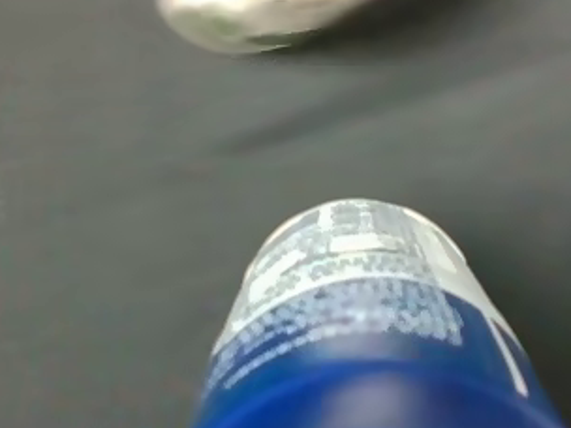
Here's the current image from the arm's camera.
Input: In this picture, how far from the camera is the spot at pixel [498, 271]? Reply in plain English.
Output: The spot at pixel [498, 271] has a depth from the camera of 392 millimeters.
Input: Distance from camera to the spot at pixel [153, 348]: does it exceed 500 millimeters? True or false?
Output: false
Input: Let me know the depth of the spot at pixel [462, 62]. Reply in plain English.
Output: The camera sees the spot at pixel [462, 62] at a depth of 395 millimeters.
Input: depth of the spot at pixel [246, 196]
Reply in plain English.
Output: The camera is separated from the spot at pixel [246, 196] by 372 millimeters.
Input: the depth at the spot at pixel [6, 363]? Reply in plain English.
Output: The picture puts the spot at pixel [6, 363] at a depth of 350 millimeters.
